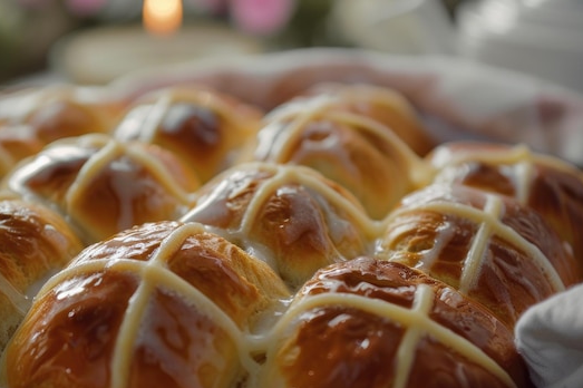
- Measure how far the glossy brown bun @ x=148, y=329 and the spot at x=54, y=355 are from each other. Answer in inches.
= 1.1
- How far is the spot at x=65, y=387 from me, looking through this camera, in inches?
= 13.2
- How far away from the viewer does the glossy brown bun @ x=148, y=329 sit, in inches?
= 13.3
- Distance of the spot at x=320, y=228 from camera < 20 inches?
= Yep.
- is the spot at x=171, y=193 closer than 40 inches to the camera
= Yep.
- How much distance separates the camera from the spot at x=54, y=355, in inches?
= 13.3
- How long would a straight line from the spot at x=320, y=228 to the spot at x=171, y=193 be, in inches?
= 2.4
